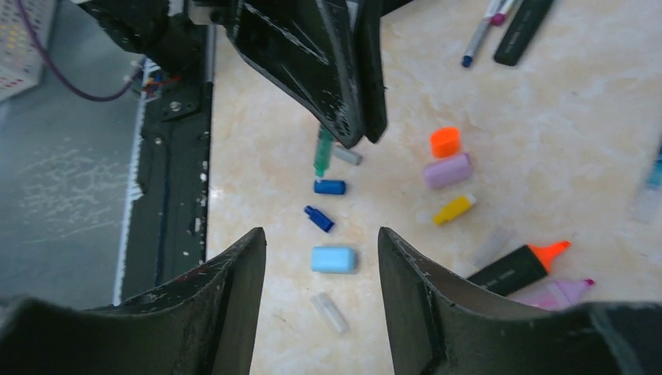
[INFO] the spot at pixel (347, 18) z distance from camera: 13.3 cm
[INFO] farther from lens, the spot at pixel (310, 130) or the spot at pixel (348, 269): the spot at pixel (310, 130)
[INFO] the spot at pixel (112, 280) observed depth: 41.6 cm
